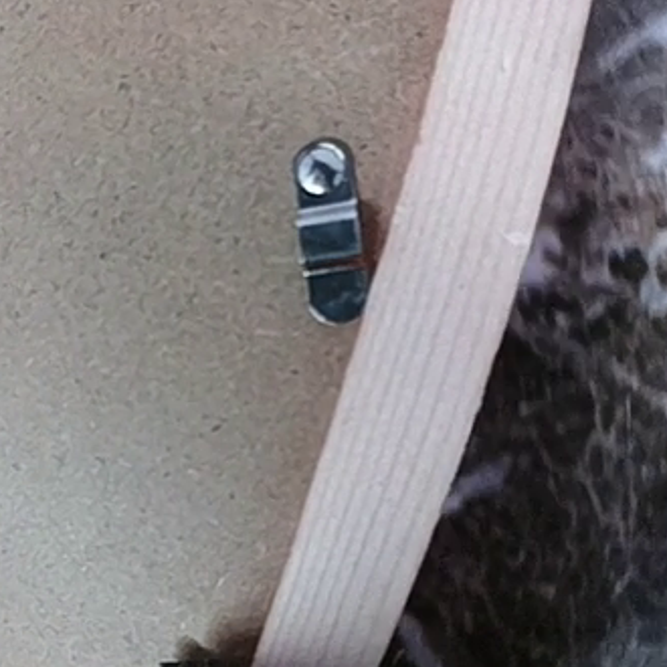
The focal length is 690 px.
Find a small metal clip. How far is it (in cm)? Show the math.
Pixel: (330, 215)
Edges: (321, 140), (338, 321)
Size in pixels = sqrt((338 - 321)**2 + (321 - 140)**2) = 182 px
Real size ~ 2.4 cm
Distance from the camera = focal length * real size / size in pixels = 690 * 2.4 / 182 = 9.1 cm
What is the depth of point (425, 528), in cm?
8.0
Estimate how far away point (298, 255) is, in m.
0.092
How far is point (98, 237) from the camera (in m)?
0.097
